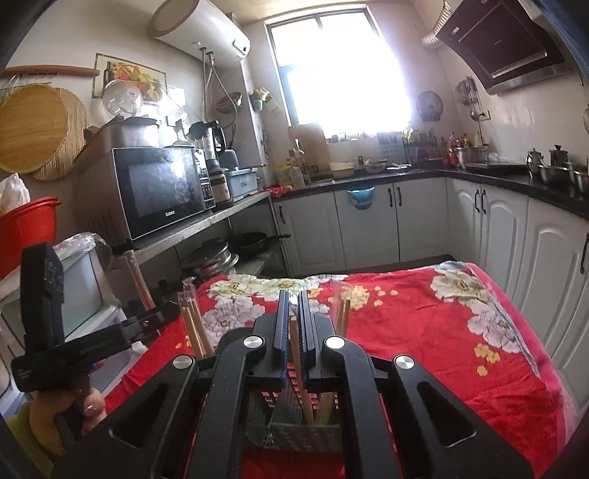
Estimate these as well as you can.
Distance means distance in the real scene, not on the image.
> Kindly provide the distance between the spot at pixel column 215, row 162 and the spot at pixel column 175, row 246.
Roughly 482 mm
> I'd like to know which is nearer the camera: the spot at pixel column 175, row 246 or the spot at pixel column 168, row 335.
The spot at pixel column 168, row 335
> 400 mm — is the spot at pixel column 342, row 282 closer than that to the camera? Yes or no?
No
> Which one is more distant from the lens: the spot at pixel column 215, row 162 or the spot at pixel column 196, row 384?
The spot at pixel column 215, row 162
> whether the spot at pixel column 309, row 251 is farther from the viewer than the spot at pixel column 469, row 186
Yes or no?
Yes
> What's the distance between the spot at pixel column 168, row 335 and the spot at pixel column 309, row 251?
Roughly 1272 mm
